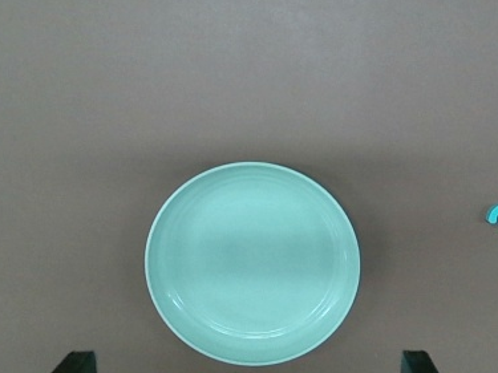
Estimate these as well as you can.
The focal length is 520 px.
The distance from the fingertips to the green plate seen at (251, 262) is 33 centimeters.
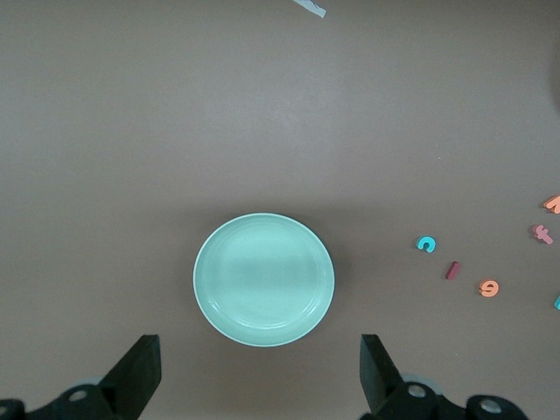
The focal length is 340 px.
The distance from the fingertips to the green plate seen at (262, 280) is 33 centimeters.
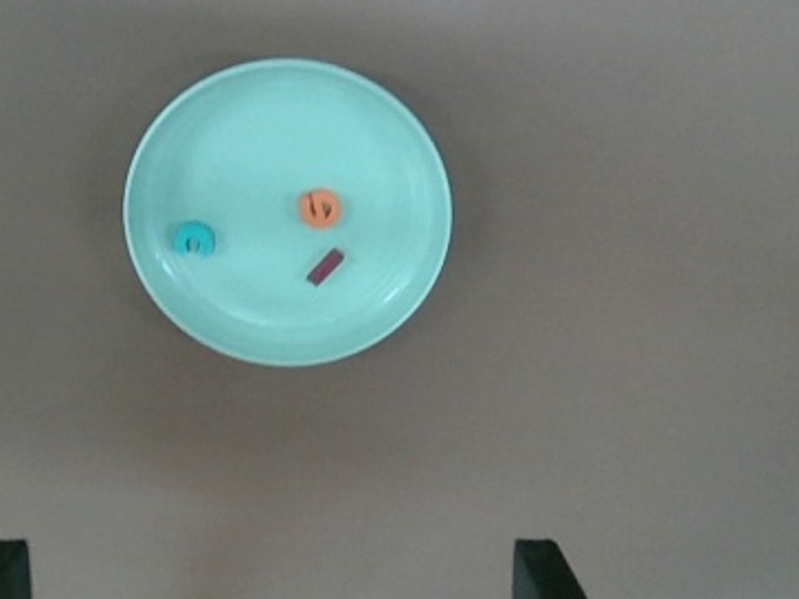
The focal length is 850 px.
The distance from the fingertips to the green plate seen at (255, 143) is 38 centimeters.
